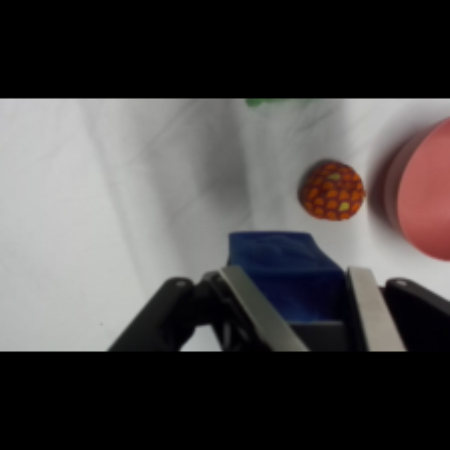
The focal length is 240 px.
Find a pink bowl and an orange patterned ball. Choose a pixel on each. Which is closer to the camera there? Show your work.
Pink bowl: at (418, 181), depth ~ 32.5 cm
Orange patterned ball: at (334, 193), depth ~ 27.7 cm
Depths: 27.7 < 32.5
Answer: orange patterned ball
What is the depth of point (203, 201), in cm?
32.9
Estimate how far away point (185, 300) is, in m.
0.103
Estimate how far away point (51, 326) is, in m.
0.373
